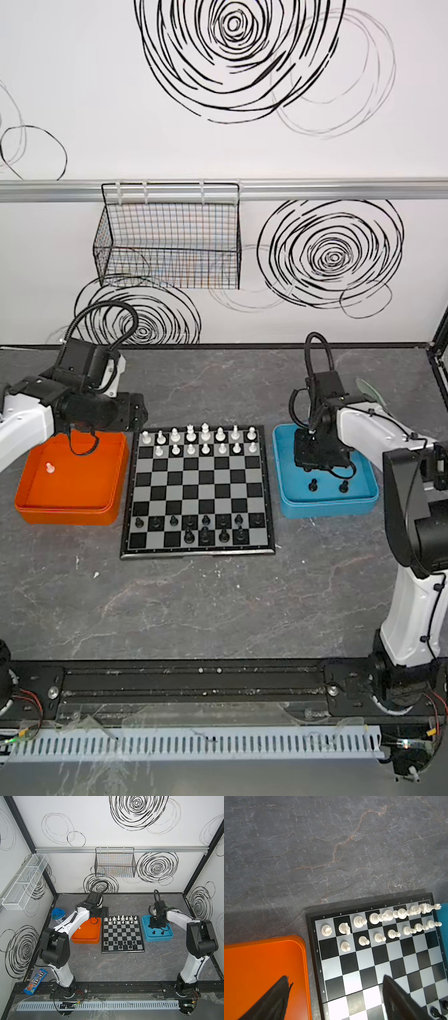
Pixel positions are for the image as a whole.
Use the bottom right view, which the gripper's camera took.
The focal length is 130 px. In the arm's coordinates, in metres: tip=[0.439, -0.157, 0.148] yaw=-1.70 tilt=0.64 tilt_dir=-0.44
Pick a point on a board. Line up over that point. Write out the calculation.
Board: pixel (381, 960)
Spot straight below the gripper: (319, 952)
Error right in the image ≈ 0.116 m
Error up in the image ≈ -0.018 m
Image right, in the arm's axes = (cos(yaw), sin(yaw)) = (cos(-1.70), sin(-1.70)) = (-0.129, -0.992)
Image up, in the arm's axes = (-sin(yaw), cos(yaw)) = (0.992, -0.129)
Move = error right · image right + error up · image up = 0.116 · (-0.129, -0.992) + (-0.018) · (0.992, -0.129) = (-0.033, -0.113) m
Target = tip + move = (0.439, -0.157) + (-0.033, -0.113) = (0.406, -0.270) m
Length of the move = √((-0.033)² + (-0.113)²) = 0.118 m
Already lined up (within 0.02 m)? 0.118 ≥ 0.02, so no
